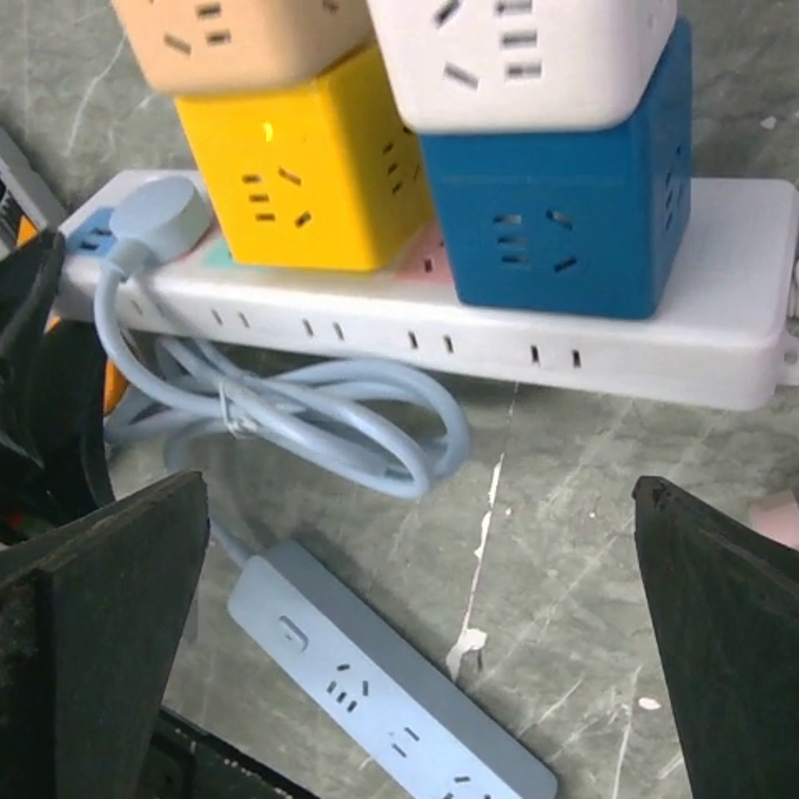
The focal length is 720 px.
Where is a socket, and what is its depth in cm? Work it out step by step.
Position in the image: (430, 736)
Endpoints: (350, 735), (421, 656)
Apparent span = sqrt((421 - 350)**2 + (735 - 656)**2) = 106 px
Real span ~ 4.8 cm
Distance from the camera = focal length * real span / apparent span = 720 * 4.8 / 106 = 32.6 cm
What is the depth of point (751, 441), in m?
0.264
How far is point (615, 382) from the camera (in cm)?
21.5
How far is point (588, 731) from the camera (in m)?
0.310
